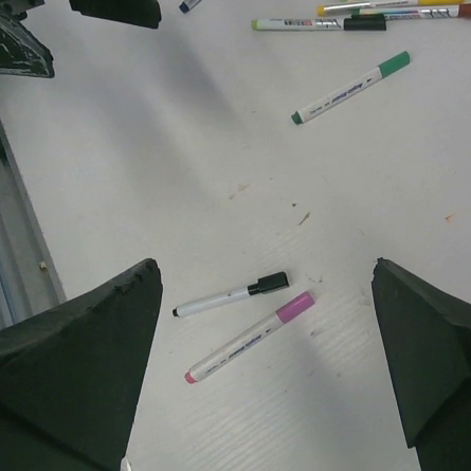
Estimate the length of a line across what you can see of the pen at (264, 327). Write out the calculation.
Physical size ≈ 12.4 cm
Opposite edges: (186, 380), (311, 296)
Size in the image = sqrt((311 - 186)^2 + (380 - 296)^2) = 151 px
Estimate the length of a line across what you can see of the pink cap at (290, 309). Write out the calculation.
Physical size ≈ 3.2 cm
Opposite edges: (279, 318), (311, 296)
Size in the image = sqrt((311 - 279)^2 + (318 - 296)^2) = 39 px
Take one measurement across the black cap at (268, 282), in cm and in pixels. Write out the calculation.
Physical size ≈ 3.4 cm
Opposite edges: (248, 289), (286, 278)
Size in the image = sqrt((286 - 248)^2 + (289 - 278)^2) = 40 px
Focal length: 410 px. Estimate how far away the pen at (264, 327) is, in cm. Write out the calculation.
Depth = focal length * physical size / size in the image = 410 * 12.4 / 151 = 33.7 cm
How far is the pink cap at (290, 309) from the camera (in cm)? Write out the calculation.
Depth = focal length * physical size / size in the image = 410 * 3.2 / 39 = 33.6 cm
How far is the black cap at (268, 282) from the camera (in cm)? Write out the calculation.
Depth = focal length * physical size / size in the image = 410 * 3.4 / 40 = 34.9 cm
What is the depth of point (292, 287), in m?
0.347
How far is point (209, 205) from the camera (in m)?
0.391
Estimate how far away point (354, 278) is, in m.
0.337
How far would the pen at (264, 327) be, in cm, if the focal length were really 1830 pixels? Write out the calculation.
Depth = focal length * physical size / size in the image = 1830 * 12.4 / 151 = 150.3 cm
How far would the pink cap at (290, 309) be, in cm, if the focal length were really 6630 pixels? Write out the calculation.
Depth = focal length * physical size / size in the image = 6630 * 3.2 / 39 = 544.0 cm
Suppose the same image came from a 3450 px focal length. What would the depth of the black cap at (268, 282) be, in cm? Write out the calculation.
Depth = focal length * physical size / size in the image = 3450 * 3.4 / 40 = 293.2 cm
